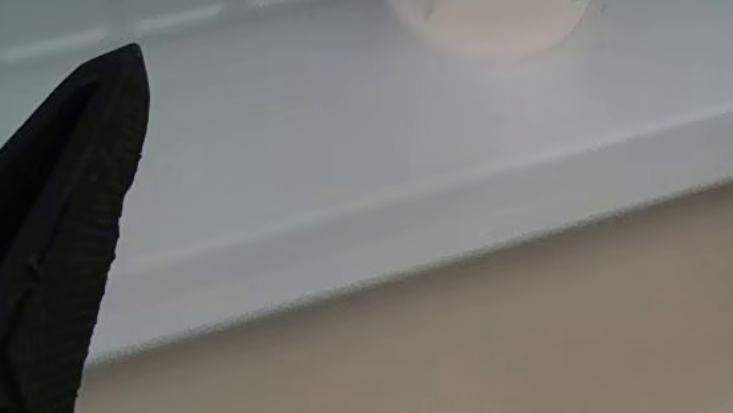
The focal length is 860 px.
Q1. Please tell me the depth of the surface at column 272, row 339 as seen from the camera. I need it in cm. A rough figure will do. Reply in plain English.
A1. The depth of the surface at column 272, row 339 is 23 cm.

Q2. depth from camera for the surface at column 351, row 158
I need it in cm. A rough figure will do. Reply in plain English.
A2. The distance from the camera to the surface at column 351, row 158 is 20 cm.

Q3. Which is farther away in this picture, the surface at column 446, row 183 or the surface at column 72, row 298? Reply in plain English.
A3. Between the surface at column 446, row 183 and the surface at column 72, row 298, the more distant from the lens is the surface at column 446, row 183.

